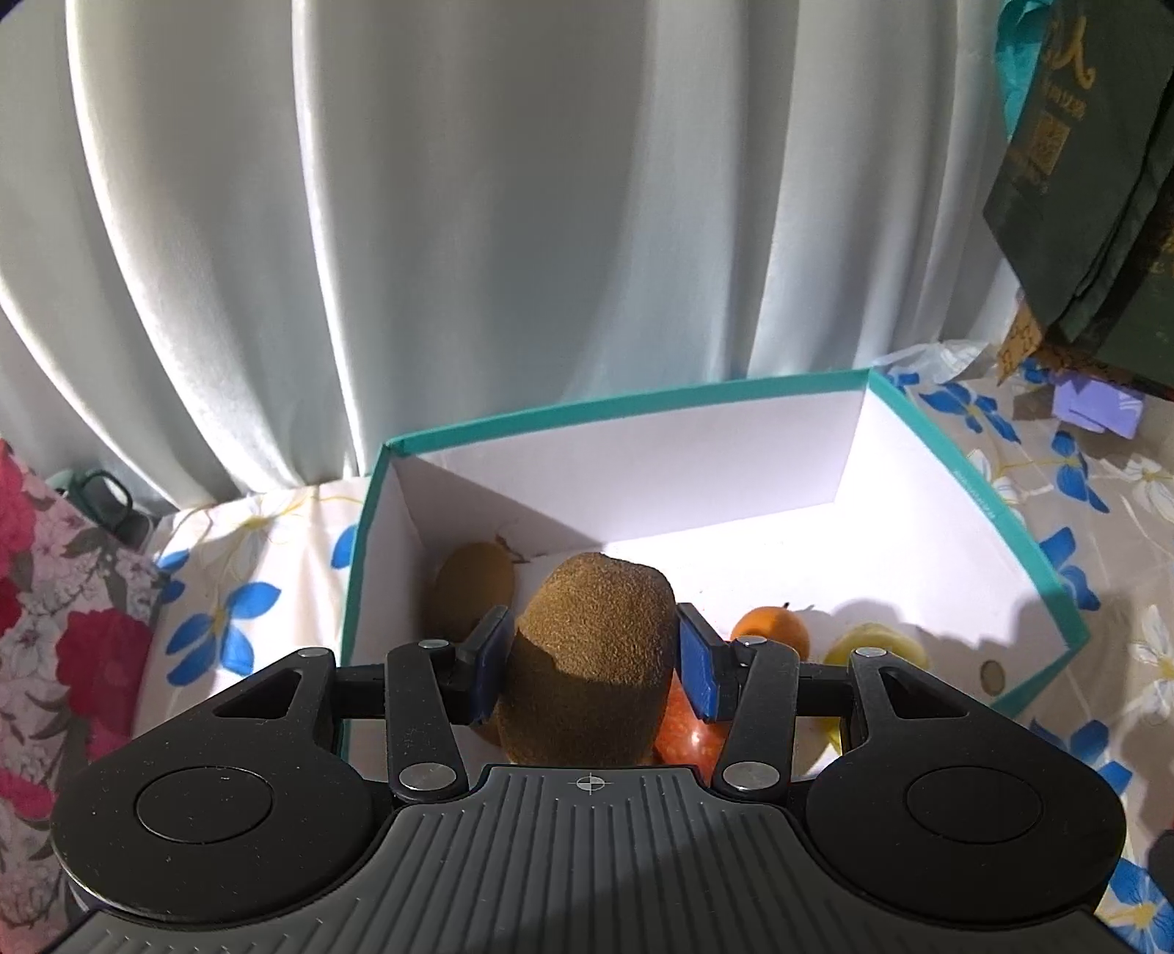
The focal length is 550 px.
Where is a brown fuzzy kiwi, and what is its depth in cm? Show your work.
Location: (593, 654)
Endpoints: (513, 647), (668, 685)
Size in the image = √((668 − 513)² + (685 − 647)²) = 160 px
Physical size ≈ 3.8 cm
Distance from the camera = focal length × physical size ÷ size in the image = 550 × 3.8 ÷ 160 = 13.1 cm
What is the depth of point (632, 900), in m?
0.041
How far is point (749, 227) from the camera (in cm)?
38.1
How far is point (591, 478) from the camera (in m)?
0.311
